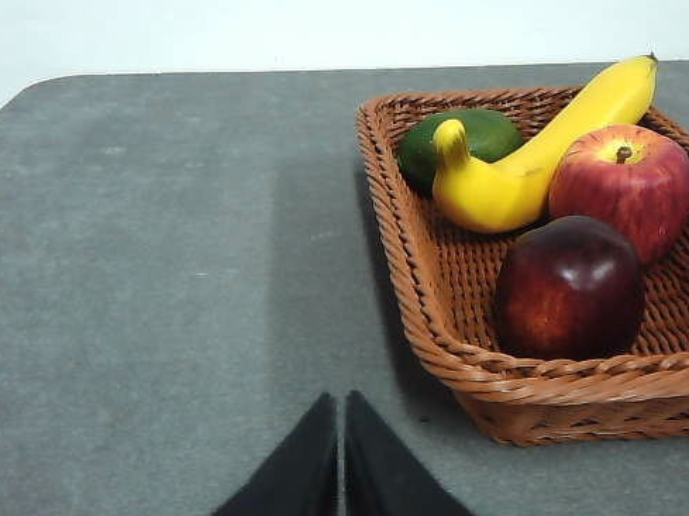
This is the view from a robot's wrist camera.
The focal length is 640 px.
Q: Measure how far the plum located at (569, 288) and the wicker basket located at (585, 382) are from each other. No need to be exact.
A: About 0.06 m, straight-line.
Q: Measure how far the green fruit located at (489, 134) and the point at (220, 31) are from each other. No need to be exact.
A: About 0.39 m, straight-line.
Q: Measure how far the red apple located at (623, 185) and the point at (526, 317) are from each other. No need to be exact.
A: About 0.09 m, straight-line.
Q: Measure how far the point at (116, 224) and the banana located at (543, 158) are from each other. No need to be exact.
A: About 0.27 m, straight-line.
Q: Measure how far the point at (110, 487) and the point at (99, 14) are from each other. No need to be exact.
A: About 0.55 m, straight-line.
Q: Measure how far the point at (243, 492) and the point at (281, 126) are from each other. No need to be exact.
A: About 0.50 m, straight-line.
